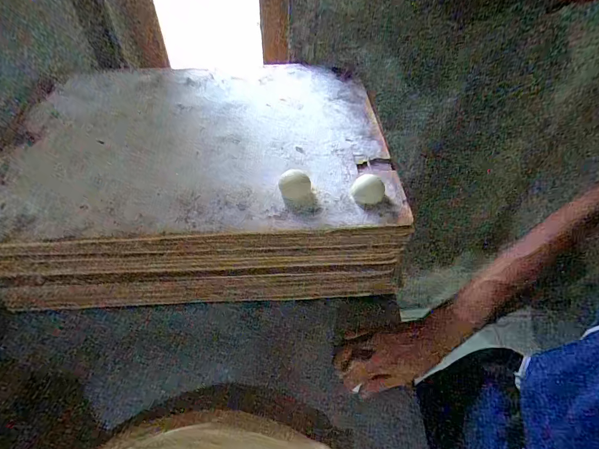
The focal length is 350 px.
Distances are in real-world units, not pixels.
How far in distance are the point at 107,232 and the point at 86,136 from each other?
24.1cm

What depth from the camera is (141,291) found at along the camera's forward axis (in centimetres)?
53.3

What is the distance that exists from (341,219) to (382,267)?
116 mm

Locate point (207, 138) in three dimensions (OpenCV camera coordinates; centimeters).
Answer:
(-15.1, -14.2, 57.2)

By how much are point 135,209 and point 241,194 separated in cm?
14.3

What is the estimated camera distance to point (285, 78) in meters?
0.70

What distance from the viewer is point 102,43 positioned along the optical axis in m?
0.72

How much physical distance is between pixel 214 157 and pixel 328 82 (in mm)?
300

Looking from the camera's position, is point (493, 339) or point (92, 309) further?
point (92, 309)

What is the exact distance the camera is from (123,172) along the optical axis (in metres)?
0.53

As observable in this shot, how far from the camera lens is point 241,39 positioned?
3.087 ft

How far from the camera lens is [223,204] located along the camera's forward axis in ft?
1.56

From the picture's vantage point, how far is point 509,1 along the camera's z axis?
23.6 cm

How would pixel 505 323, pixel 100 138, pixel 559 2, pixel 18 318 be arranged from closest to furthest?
pixel 559 2 → pixel 505 323 → pixel 18 318 → pixel 100 138

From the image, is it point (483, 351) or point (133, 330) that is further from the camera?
point (133, 330)

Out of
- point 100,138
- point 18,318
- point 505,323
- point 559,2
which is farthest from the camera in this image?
point 100,138

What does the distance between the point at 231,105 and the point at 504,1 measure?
19.11 inches

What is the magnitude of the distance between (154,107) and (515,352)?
2.274 ft

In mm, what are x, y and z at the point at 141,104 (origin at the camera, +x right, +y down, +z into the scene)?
(-302, -230, 664)

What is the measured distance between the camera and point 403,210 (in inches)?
18.58

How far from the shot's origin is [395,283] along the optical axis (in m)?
0.54

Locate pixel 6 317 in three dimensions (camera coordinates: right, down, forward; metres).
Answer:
(-0.424, 0.134, 0.500)
